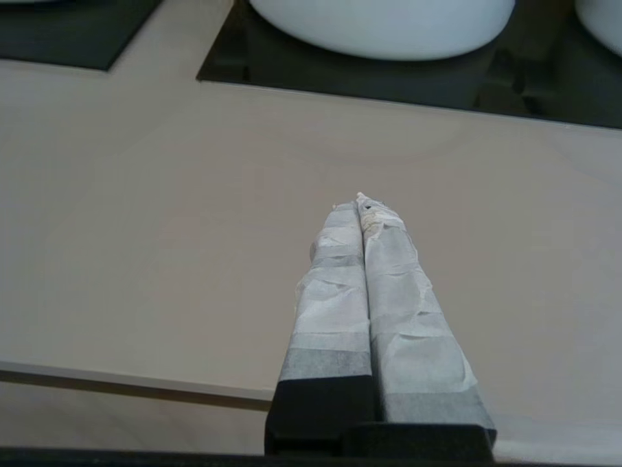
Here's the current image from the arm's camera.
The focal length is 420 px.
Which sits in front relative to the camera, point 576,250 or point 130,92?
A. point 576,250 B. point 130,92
A
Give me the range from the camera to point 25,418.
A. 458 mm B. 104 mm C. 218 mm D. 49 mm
C
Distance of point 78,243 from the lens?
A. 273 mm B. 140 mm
A
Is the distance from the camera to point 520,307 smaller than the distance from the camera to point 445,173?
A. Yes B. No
A
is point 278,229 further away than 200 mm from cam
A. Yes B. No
A
